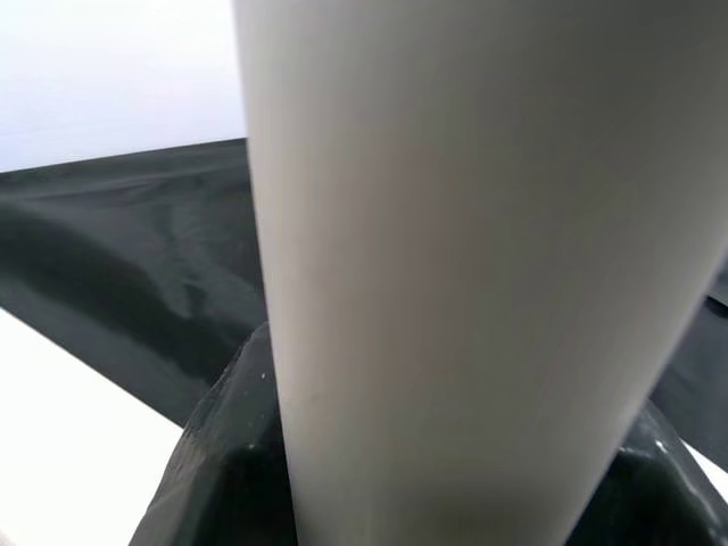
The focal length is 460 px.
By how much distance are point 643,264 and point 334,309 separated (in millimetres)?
34

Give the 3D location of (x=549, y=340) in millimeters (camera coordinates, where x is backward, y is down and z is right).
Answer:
(-50, 8, 21)

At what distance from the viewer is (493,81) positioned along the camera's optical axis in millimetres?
40

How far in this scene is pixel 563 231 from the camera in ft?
0.147

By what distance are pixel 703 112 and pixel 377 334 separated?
39mm

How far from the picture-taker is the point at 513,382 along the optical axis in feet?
0.174

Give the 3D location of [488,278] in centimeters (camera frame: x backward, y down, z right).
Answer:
(-4.7, 0.1, 1.3)

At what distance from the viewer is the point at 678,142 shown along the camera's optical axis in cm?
4.2

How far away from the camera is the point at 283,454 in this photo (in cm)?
5.8

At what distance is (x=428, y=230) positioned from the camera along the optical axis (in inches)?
1.83

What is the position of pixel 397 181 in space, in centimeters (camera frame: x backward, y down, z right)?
(-4.5, -0.9, 0.3)

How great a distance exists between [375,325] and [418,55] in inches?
1.12

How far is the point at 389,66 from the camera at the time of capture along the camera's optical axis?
0.137ft

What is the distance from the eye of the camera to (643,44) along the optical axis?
3.9 centimetres

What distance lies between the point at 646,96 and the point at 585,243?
1.4 centimetres

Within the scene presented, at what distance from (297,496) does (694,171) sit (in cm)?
6.0

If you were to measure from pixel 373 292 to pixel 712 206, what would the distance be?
0.037 m

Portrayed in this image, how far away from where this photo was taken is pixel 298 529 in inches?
2.46
